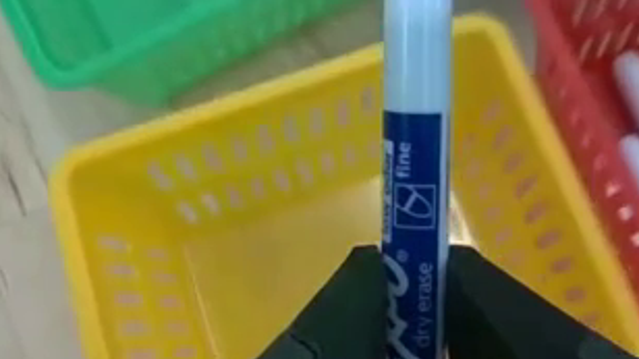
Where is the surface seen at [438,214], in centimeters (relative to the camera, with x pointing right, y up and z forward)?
(1.8, -0.5, 9.8)

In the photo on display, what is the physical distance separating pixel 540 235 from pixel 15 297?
153mm

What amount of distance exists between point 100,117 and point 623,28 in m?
0.165

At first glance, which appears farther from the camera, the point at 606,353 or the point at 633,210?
the point at 633,210

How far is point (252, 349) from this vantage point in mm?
196

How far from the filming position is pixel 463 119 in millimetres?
183

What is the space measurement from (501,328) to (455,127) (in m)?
0.118

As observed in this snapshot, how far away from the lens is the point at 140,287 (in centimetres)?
17.2

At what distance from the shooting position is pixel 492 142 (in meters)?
0.173

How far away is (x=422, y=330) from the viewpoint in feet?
0.325

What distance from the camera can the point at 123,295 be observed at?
16.2cm

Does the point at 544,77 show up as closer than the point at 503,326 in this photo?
No

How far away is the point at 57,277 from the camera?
0.208 meters

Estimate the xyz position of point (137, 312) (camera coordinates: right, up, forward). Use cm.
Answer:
(-4.4, -3.2, 16.6)

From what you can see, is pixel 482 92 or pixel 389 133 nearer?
pixel 389 133

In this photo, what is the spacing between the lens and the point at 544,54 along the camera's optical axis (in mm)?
163

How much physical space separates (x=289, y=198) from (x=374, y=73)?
5.5cm

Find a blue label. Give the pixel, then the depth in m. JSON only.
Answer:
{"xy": [413, 233], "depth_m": 0.098}
